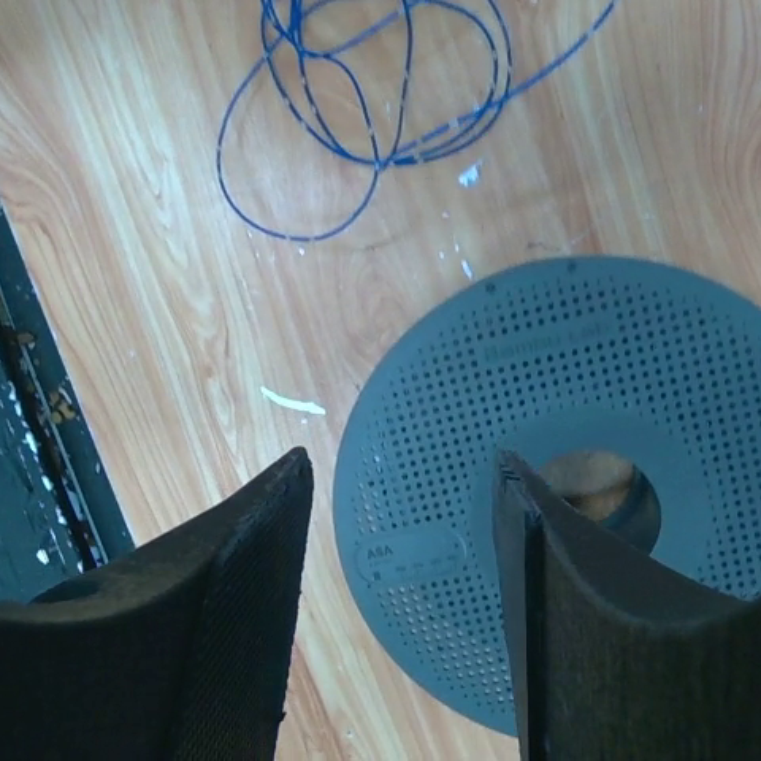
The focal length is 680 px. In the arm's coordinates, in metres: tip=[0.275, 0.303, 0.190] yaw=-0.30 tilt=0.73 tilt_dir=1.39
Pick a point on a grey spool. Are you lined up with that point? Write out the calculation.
Grey spool: at (598, 352)
Where the gripper would land if lowered straight down: (446, 385)
Offset right in the picture ≈ 0.055 m
Offset up in the picture ≈ 0.014 m
Picture right, in the arm's axes = (cos(yaw), sin(yaw)) = (cos(-0.30), sin(-0.30)) = (0.955, -0.296)
Picture up, in the arm's axes = (-sin(yaw), cos(yaw)) = (0.296, 0.955)
Move = offset right · picture right + offset up · picture up = 0.055 · (0.955, -0.296) + 0.014 · (0.296, 0.955) = (0.057, -0.003) m
Goal = tip + move = (0.275, 0.303) + (0.057, -0.003) = (0.332, 0.300) m
Length of the move = √(0.057² + (-0.003)²) = 0.057 m
Lined up (within 0.02 m)? 0.057 ≥ 0.02, so no
